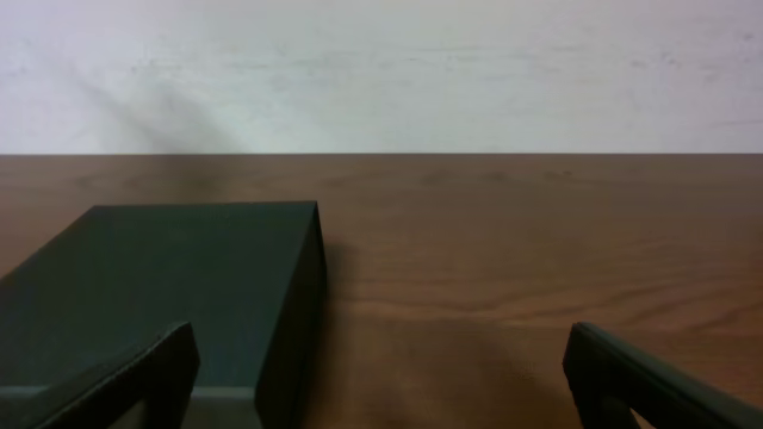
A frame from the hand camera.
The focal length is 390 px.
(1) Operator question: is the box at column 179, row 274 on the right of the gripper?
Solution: No
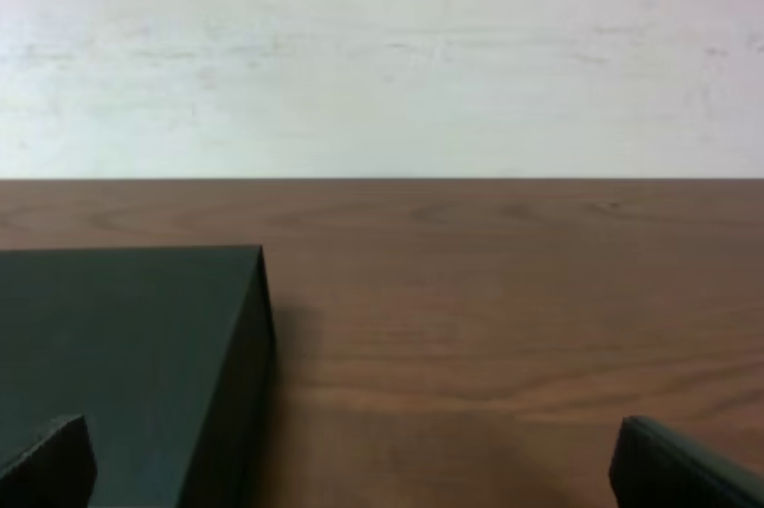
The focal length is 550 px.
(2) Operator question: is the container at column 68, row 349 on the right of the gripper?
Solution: No
